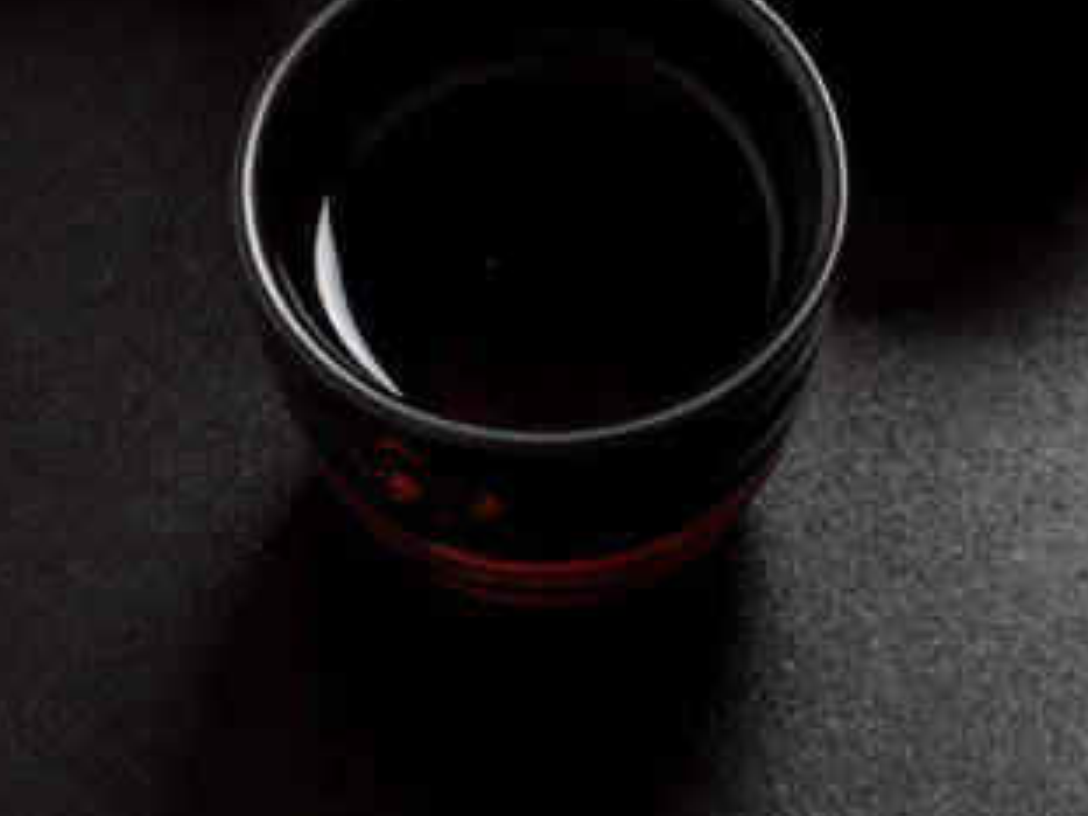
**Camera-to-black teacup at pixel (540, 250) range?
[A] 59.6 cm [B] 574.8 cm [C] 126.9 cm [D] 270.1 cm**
[A] 59.6 cm

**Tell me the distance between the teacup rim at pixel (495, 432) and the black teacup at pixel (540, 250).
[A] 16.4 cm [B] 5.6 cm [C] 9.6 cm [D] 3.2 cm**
[B] 5.6 cm

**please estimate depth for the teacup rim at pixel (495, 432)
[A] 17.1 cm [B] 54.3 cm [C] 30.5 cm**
[B] 54.3 cm

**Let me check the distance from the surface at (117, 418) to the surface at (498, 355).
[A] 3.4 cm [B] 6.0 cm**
[B] 6.0 cm

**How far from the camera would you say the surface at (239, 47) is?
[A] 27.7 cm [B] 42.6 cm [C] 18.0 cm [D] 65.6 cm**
[D] 65.6 cm

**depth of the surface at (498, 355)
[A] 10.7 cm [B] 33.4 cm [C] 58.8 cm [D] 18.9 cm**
[C] 58.8 cm

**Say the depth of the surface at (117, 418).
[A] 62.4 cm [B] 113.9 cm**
[A] 62.4 cm

